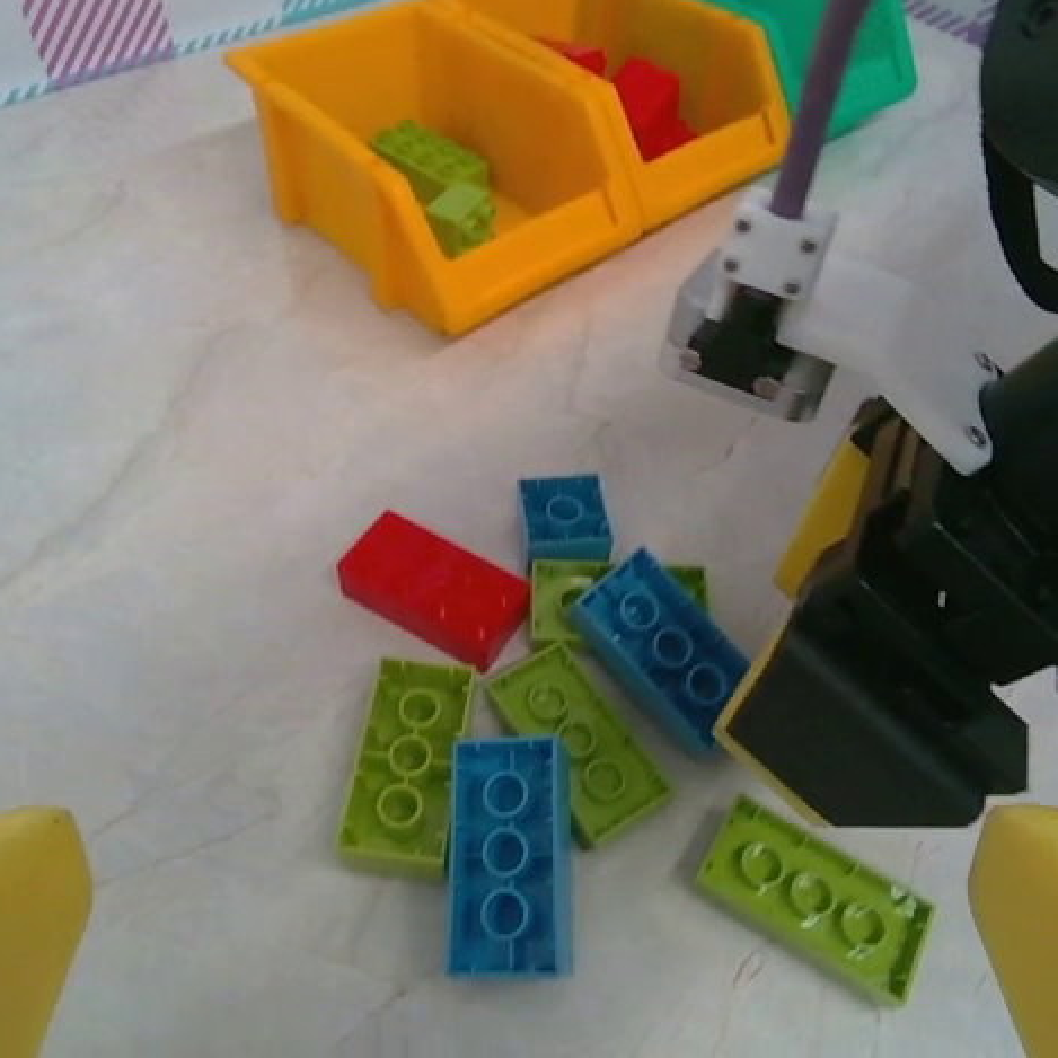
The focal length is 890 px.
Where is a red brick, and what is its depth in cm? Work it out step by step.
Position in the image: (434, 585)
Edges: (350, 546), (516, 633)
Apparent span = √((516 − 350)² + (633 − 546)²) = 187 px
Actual span ≈ 6.7 cm
Distance = focal length × actual span / apparent span = 890 × 6.7 / 187 = 31.9 cm
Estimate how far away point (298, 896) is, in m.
0.26
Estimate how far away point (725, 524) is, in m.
0.36
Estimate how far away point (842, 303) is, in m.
0.20
